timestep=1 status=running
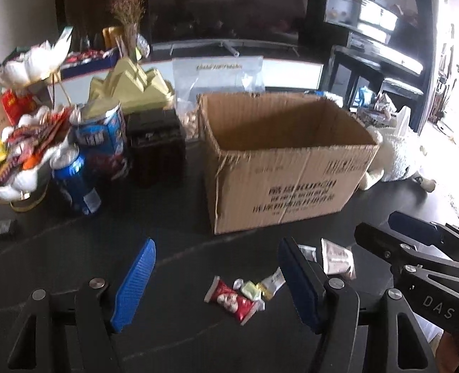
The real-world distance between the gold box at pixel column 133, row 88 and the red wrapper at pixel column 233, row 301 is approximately 41.9 centimetres.
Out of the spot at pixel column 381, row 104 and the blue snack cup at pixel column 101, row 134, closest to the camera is the blue snack cup at pixel column 101, row 134.
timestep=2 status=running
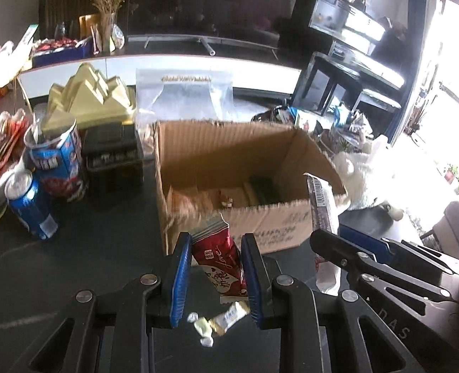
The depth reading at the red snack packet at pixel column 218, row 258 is 11.1 centimetres.
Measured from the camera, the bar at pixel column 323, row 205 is 16.3 centimetres away.
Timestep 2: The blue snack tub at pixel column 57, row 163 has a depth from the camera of 25.0 centimetres.
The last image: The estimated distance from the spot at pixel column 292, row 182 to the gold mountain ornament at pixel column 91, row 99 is 40.4 centimetres.
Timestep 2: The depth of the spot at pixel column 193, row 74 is 38.7 centimetres.
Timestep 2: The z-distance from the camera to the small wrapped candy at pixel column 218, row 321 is 25.4 centimetres.
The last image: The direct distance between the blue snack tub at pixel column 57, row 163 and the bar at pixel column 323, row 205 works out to 34.6 centimetres.
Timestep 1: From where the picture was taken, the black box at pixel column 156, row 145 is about 36.7 centimetres away.
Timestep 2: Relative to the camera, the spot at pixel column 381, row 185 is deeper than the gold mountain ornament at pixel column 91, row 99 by 10.4 centimetres.
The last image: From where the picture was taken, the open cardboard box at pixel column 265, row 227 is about 25.0 centimetres away.
